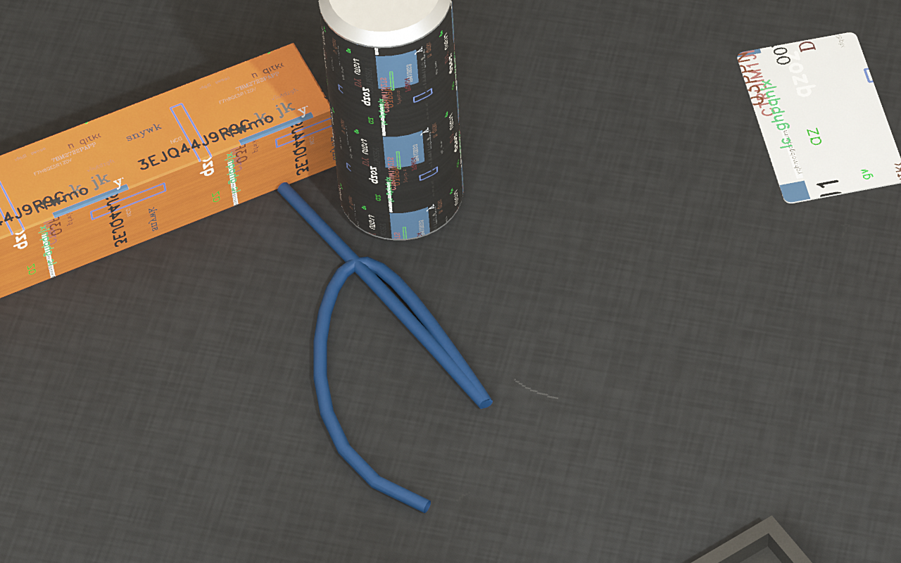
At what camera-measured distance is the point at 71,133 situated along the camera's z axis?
1.50 metres

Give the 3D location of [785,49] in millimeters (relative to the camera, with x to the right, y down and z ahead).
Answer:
(147, -102, 1559)

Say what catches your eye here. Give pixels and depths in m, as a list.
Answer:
- can [394,113]: 1.433 m

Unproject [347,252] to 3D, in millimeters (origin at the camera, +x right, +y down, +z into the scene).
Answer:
(-43, -12, 1496)

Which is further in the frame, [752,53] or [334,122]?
[752,53]

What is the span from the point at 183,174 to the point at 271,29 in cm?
11.7

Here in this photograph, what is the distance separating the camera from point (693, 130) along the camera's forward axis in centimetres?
153.5

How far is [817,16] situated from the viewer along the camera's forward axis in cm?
157.1

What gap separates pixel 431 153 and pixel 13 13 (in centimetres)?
23.8

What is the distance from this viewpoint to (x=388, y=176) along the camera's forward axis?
146.7 cm

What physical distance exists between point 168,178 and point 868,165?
0.30 meters

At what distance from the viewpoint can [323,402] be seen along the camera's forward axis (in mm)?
1451

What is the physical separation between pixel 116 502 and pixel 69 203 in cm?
13.2

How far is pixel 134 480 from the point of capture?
1.44 m

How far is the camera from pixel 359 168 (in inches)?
57.84

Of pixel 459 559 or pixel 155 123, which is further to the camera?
pixel 155 123

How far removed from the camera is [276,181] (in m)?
1.52
